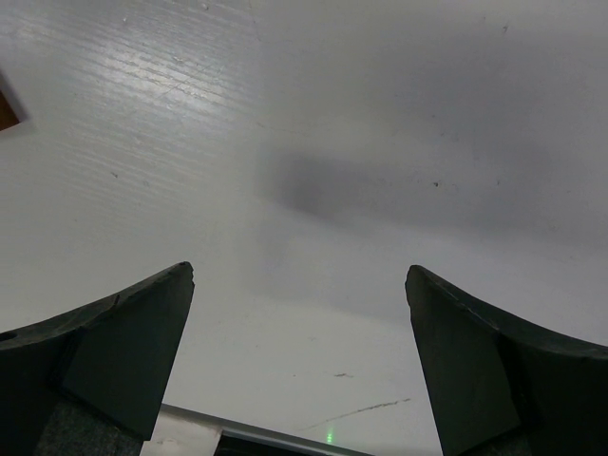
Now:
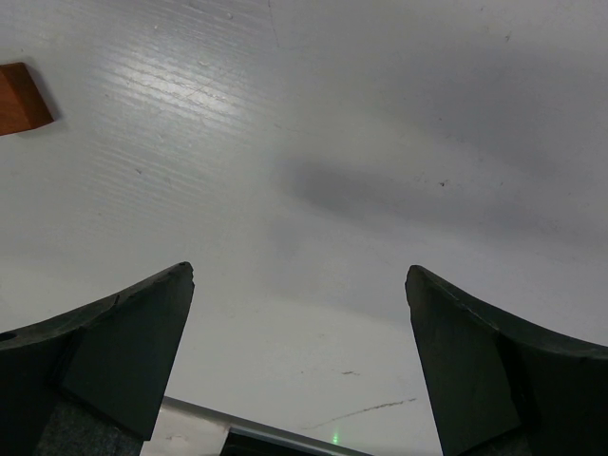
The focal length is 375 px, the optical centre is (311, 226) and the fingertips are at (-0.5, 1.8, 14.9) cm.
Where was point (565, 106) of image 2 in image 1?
[564, 101]
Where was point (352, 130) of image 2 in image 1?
[341, 129]
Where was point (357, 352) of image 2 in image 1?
[351, 354]
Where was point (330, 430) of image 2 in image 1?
[324, 431]
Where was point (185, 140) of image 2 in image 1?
[163, 141]
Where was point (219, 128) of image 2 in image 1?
[199, 128]
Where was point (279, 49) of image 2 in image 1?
[261, 43]
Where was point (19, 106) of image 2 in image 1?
out of view
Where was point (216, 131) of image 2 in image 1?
[195, 131]
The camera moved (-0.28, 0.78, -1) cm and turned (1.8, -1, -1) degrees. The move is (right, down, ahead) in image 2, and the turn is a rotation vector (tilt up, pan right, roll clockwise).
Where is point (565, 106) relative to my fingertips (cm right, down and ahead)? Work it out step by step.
Match in image 1: (564, 101)
Lens distortion: small
With the camera's turn undone = (564, 101) rotated by (-1.8, 1, 1) degrees = (573, 117)
Parallax in y = 117 - 106 = 11 px
Pixels from centre = 117 - 226 = -109 px
Depth = (focal length * move down - pixels from centre * move ahead) / parallax = (375 * 0.78 - (-109) * (-1)) / 11 = (292.5 - 109) / 11 = 183.5 / 11 = 16.7 cm
Right of the camera ≈ 11.5 cm
Down from the camera ≈ -5.4 cm
Offset = (right, down, depth) - fingertips = (11.5, -5.4, 16.7) - (-0.5, 1.8, 14.9) = (12.0, -7.2, 1.8) cm
Between the fingers? no
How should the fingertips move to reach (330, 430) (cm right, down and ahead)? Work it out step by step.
Match in image 1: (324, 431)
Lens distortion: small
With the camera's turn undone = (324, 431) rotated by (-1.8, 1, 1) degrees = (327, 447)
Parallax in y = 447 - 430 = 17 px
Pixels from centre = 447 - 226 = 221 px
Depth = (focal length * move down - pixels from centre * move ahead) / parallax = (375 * 0.78 - 221 * (-1)) / 17 = (292.5 - (-221)) / 17 = 513.5 / 17 = 30.2 cm
Right of the camera ≈ 1.5 cm
Down from the camera ≈ 16.7 cm
Offset = (right, down, depth) - fingertips = (1.5, 16.7, 30.2) - (-0.5, 1.8, 14.9) = (2.0, 14.9, 15.3) cm
Between the fingers? no
